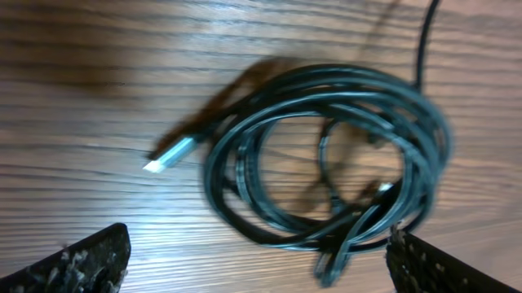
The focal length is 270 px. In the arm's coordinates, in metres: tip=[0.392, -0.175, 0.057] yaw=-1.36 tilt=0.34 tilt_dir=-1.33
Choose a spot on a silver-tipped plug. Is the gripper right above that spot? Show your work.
Silver-tipped plug: at (183, 146)
Going straight down, the gripper lands at: (225, 166)
Gap right in the image ~ -0.020 m
Gap up in the image ~ 0.012 m
Image right, in the arm's axes = (cos(yaw), sin(yaw)) = (cos(-1.36), sin(-1.36)) = (0.209, -0.978)
Image up, in the arm's axes = (-sin(yaw), cos(yaw)) = (0.978, 0.209)
Move = gap right * image right + gap up * image up = -0.020 * (0.209, -0.978) + 0.012 * (0.978, 0.209) = (0.008, 0.022) m
Goal = tip + move = (0.392, -0.175) + (0.008, 0.022) = (0.400, -0.153) m
Distance to move = sqrt(0.008**2 + 0.022**2) = 0.023 m
Lined up (within 0.02 m)? 0.023 >= 0.02, so no
